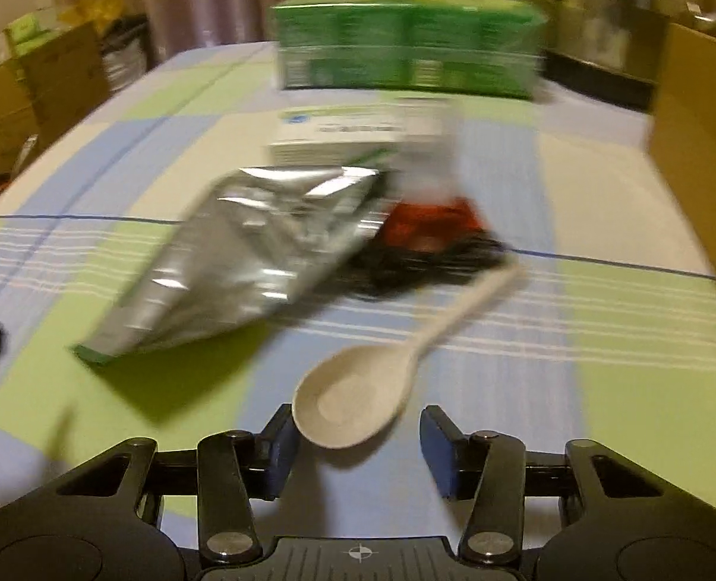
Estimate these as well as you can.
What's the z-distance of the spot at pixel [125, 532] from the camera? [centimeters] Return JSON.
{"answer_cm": 5.3}
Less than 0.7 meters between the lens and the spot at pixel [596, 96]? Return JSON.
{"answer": true}
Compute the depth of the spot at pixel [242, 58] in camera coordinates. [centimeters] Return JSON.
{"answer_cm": 53.6}
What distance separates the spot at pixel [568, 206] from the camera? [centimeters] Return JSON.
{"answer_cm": 26.8}
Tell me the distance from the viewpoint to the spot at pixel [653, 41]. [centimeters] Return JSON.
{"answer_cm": 35.7}
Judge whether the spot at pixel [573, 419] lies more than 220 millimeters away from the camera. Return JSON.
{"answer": false}
